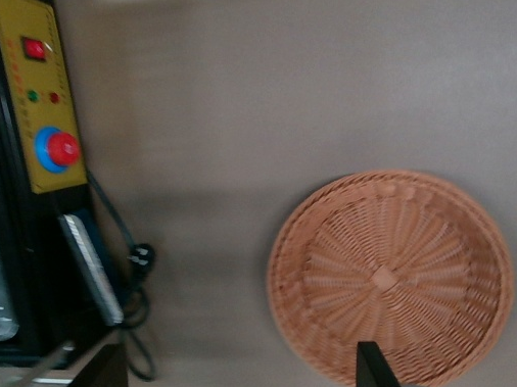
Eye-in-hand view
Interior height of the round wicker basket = 0.041 m
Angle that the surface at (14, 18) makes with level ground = 88 deg
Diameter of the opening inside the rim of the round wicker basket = 0.272 m
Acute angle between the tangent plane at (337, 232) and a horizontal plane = 0 deg
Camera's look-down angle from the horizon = 73 deg
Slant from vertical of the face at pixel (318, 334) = 39 deg
